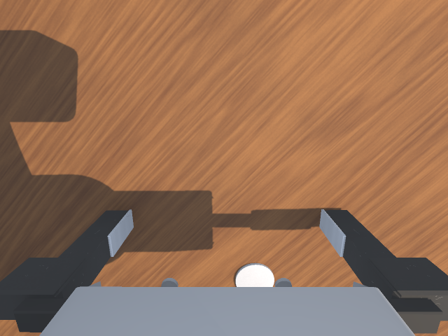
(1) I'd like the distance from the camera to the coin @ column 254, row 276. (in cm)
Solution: 15.6 centimetres
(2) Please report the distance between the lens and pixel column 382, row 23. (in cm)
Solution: 11.7 centimetres
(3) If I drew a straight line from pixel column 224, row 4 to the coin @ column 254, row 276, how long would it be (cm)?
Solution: 14.9 centimetres
